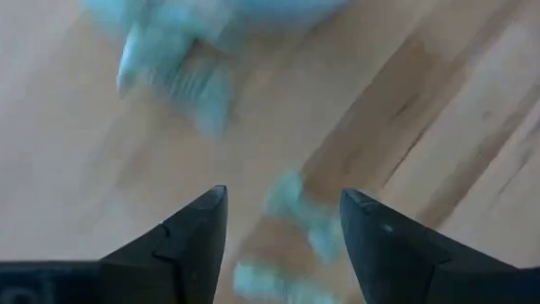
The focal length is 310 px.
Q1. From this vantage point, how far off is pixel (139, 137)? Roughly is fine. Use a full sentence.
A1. As far as I can tell, pixel (139, 137) is 148 mm from the camera.

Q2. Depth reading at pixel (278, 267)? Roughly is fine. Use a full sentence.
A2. Pixel (278, 267) has a depth from the camera of 166 mm.

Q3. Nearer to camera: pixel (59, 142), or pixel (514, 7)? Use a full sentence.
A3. Comparing pixel (59, 142) and pixel (514, 7), the smaller distance from the camera belongs to pixel (59, 142).

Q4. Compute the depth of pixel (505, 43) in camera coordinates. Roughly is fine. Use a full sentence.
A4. Seen from the camera, pixel (505, 43) lies at a depth of 177 mm.

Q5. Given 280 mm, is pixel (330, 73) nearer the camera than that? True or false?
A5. true

